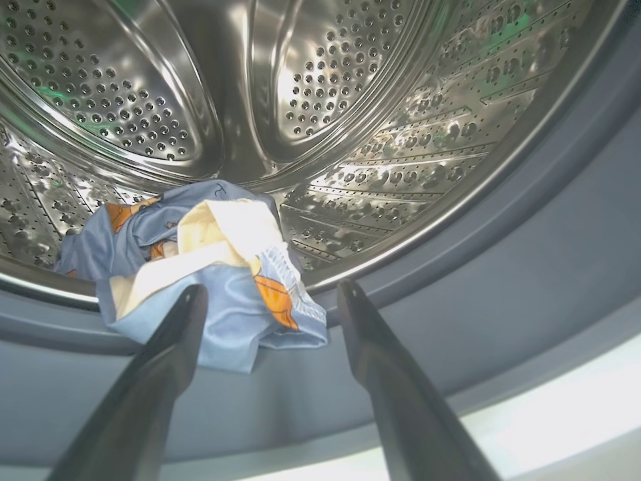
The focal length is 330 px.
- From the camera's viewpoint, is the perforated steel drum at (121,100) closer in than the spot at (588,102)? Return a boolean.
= False
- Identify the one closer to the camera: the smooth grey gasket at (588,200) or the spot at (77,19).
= smooth grey gasket at (588,200)
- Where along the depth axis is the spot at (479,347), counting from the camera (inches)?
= 5.1
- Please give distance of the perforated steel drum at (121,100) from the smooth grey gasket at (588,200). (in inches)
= 16.3
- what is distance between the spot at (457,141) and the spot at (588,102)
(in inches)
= 6.9
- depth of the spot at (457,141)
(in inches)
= 12.0
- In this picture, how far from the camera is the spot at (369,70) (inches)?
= 14.8
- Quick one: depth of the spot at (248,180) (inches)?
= 17.0
